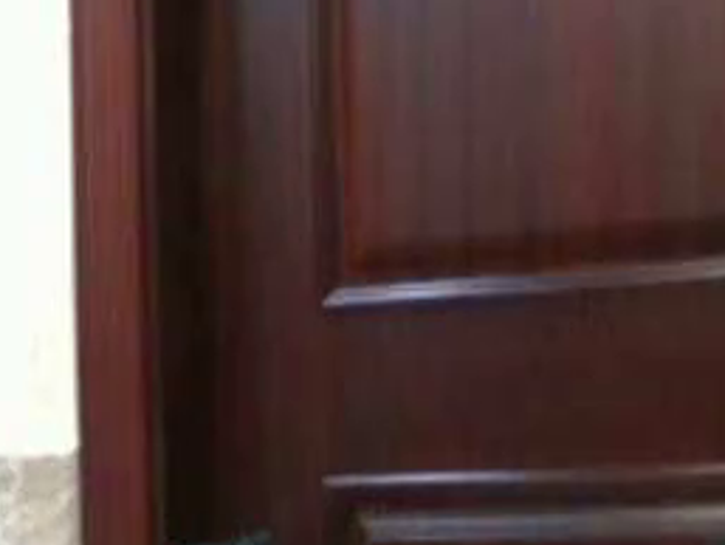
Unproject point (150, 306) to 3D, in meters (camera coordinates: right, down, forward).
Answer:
(-0.186, 0.022, 0.842)

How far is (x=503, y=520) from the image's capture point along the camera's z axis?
840 mm

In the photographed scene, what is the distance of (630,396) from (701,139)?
0.593 feet

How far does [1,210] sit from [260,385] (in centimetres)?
27.7

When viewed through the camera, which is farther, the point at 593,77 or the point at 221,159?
the point at 221,159

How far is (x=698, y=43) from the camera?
0.789 meters

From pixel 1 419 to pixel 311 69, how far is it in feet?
1.262

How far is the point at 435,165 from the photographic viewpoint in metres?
0.870

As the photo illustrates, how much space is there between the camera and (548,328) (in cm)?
82.9

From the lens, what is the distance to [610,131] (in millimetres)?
815

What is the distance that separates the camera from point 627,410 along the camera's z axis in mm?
801

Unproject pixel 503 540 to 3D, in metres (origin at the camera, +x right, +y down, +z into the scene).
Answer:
(0.130, 0.183, 0.839)

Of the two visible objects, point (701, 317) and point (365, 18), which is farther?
point (365, 18)

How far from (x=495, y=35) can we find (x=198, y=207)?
0.313 m

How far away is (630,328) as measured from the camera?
80.3 cm

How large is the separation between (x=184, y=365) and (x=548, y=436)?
34.1cm

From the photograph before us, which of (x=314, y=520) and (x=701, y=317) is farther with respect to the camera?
(x=314, y=520)

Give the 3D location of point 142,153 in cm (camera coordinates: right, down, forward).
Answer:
(-19.5, -8.1, 84.7)

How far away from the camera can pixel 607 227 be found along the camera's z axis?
81.2cm

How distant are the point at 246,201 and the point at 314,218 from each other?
0.236 feet

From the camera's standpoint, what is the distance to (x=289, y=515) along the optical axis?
0.901m
